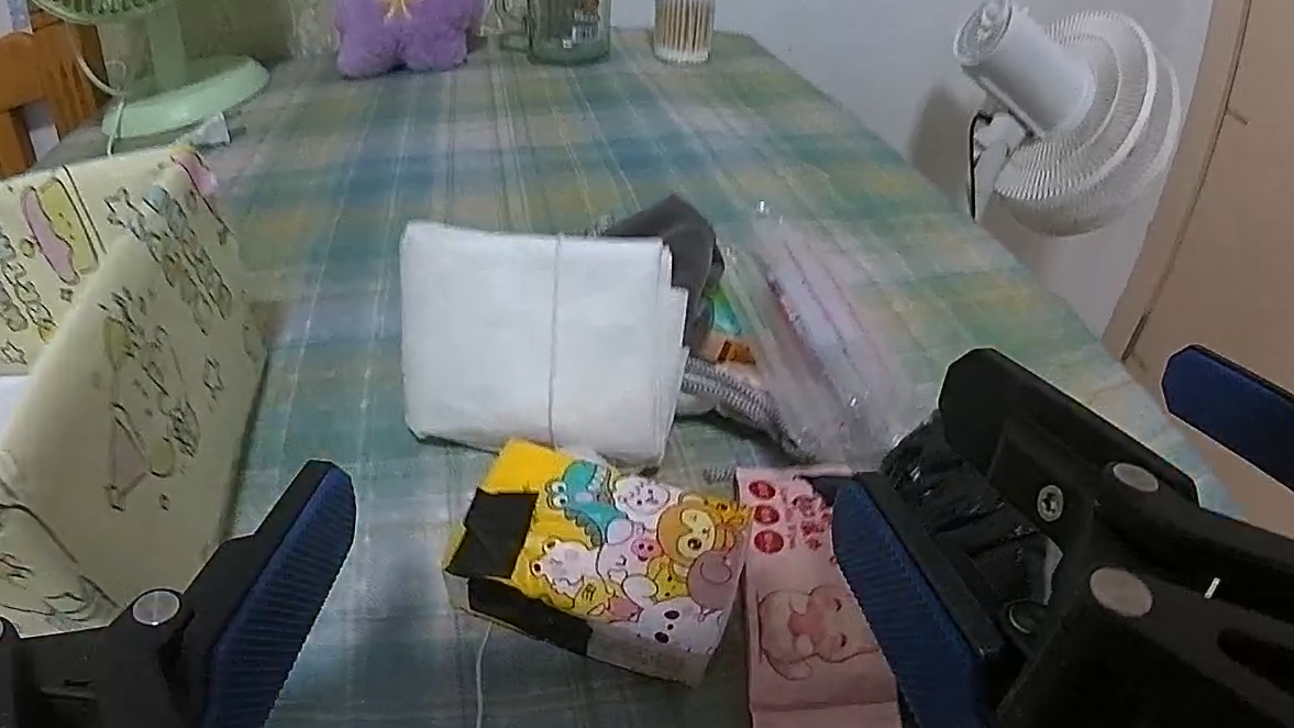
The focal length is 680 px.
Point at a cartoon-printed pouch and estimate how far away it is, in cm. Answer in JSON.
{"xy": [615, 566], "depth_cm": 16.2}
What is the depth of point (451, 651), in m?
0.161
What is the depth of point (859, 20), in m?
0.715
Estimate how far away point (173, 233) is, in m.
0.174
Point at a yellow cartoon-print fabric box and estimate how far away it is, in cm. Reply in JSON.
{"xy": [96, 284], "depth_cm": 13.2}
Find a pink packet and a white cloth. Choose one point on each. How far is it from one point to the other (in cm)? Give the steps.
Pink packet: at (816, 665), depth ≈ 14.7 cm
White cloth: at (535, 339), depth ≈ 19.9 cm
Difference across the image ≈ 11.0 cm
Depth difference = 19.9 - 14.7 = 5.2 cm
Straight-line distance = sqrt(difference across the image^2 + depth difference^2) = sqrt(11.0^2 + 5.2^2) = 12.2 cm
